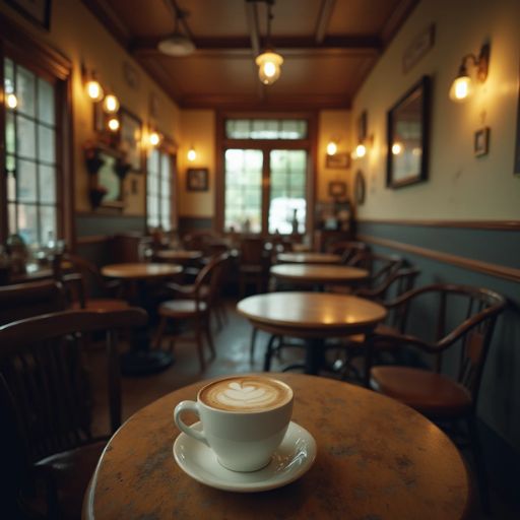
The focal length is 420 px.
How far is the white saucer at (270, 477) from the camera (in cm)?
61.5
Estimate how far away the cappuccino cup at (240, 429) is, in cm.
59.5
